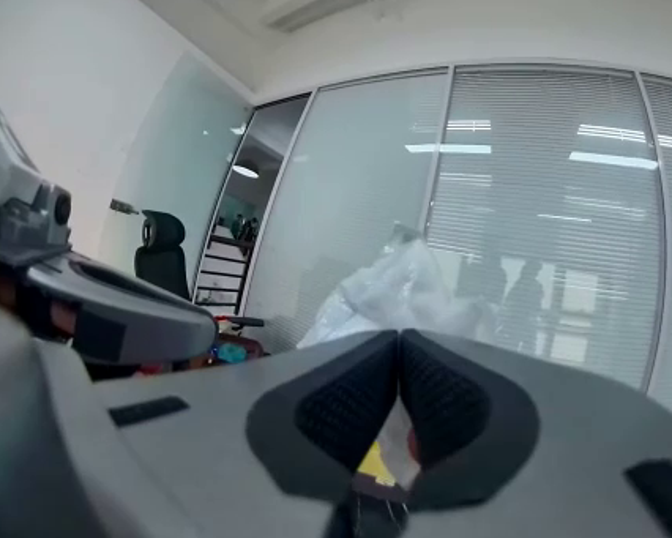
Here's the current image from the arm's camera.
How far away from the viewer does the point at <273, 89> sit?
~1.902 m
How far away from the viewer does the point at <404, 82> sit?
~1.119 m
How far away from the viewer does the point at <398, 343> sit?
~0.107 m
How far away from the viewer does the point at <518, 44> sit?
~0.688 m
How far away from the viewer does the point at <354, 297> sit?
~0.138 m
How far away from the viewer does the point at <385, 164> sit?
~1.146 m
